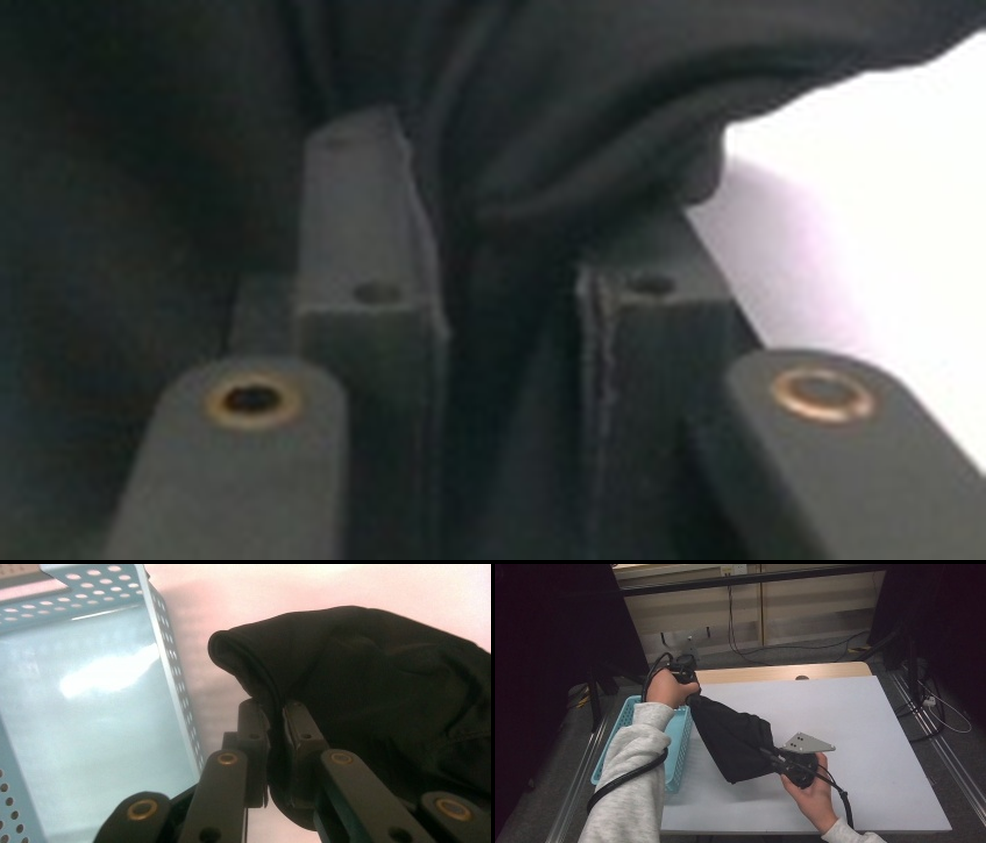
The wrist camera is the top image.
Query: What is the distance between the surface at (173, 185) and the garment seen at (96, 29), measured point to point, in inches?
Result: 1.0 in.
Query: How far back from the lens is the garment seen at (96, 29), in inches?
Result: 6.3 in.
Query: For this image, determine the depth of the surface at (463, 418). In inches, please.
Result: 3.9 in.
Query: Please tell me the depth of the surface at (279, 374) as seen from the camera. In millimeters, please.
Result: 77 mm.
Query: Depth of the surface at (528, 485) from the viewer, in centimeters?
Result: 9.6 cm.
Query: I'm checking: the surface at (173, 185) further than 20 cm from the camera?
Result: No.
